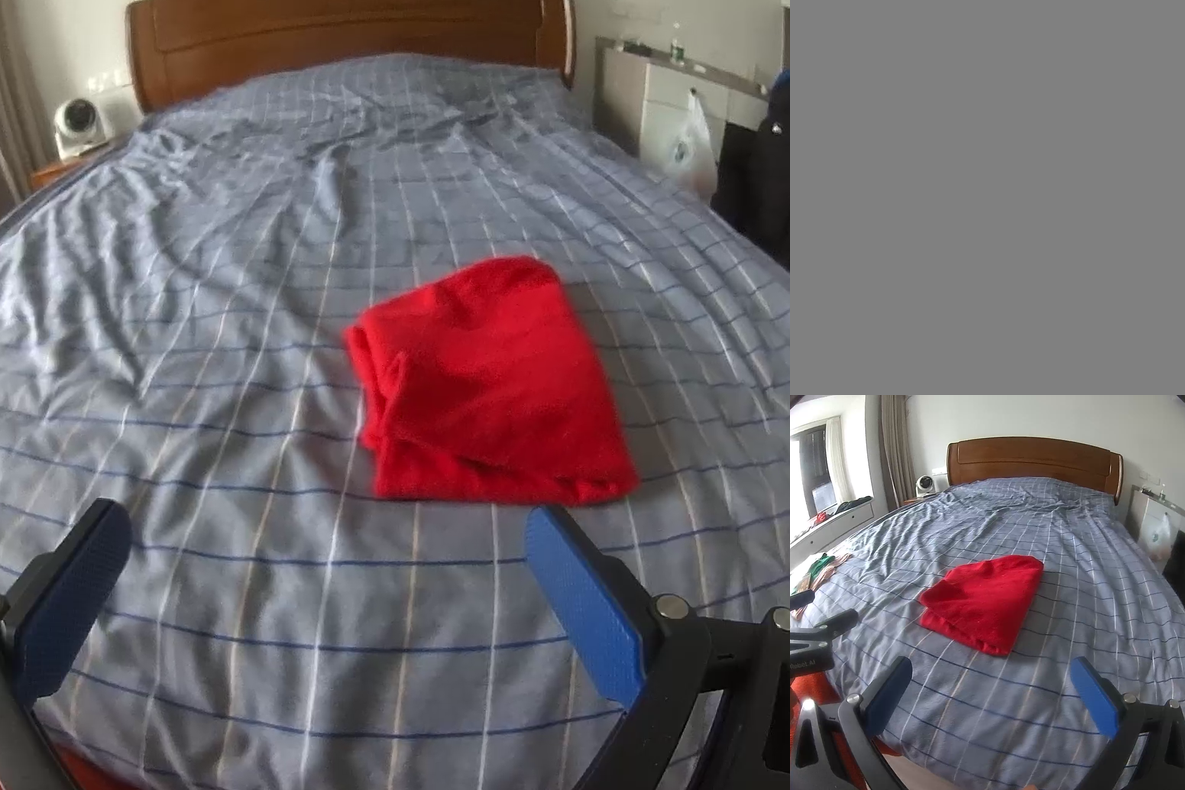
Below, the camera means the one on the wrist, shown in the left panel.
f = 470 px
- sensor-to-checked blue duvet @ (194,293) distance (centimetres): 48.7
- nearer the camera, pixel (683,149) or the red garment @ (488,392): red garment @ (488,392)
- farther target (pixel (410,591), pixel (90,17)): pixel (90,17)
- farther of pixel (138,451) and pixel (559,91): pixel (559,91)
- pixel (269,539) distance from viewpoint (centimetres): 28.3
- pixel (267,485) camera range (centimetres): 31.1
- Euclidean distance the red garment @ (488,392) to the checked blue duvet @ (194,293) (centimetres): 35.1
